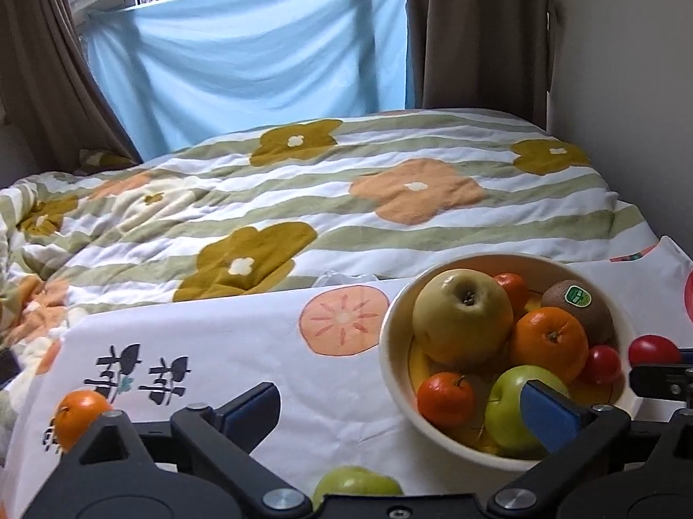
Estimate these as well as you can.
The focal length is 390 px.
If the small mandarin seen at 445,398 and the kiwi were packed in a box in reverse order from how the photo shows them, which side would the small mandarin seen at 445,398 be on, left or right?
right

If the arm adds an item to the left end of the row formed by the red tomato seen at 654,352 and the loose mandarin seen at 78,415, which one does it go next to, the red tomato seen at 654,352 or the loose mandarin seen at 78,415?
the loose mandarin

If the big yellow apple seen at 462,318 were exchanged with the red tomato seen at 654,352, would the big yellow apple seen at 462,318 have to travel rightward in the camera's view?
yes

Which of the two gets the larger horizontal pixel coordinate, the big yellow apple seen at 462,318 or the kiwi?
the kiwi

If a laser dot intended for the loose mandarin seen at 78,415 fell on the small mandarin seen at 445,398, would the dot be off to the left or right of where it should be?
right

